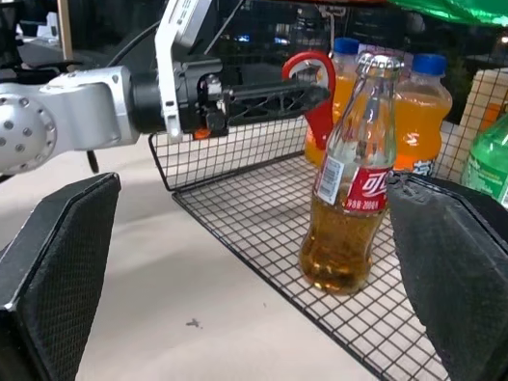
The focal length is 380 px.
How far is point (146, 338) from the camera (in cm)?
24.6
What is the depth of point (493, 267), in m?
0.061
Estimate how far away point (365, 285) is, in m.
0.301
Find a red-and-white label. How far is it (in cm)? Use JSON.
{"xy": [367, 190], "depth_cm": 25.6}
